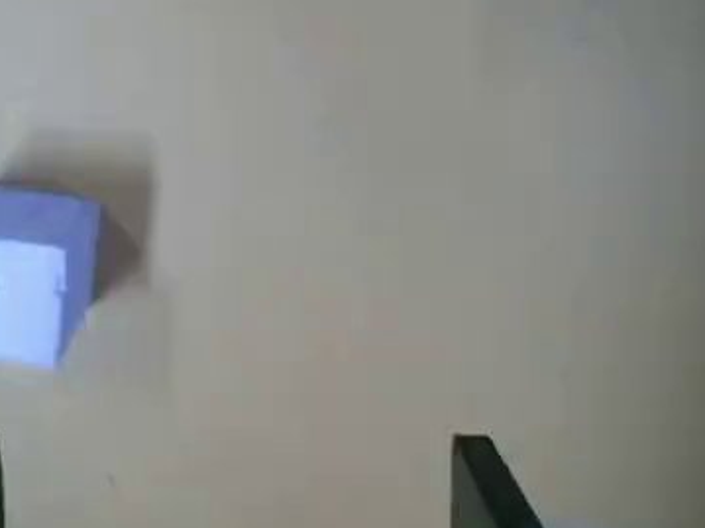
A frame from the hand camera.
> Determine the left-right offset of the purple block from the fingertips. Roughly is fine.
10 cm left.
> Along the gripper's forward direction, how far do the fingertips have left to the purple block? Roughly is fine.
Around 17 cm.
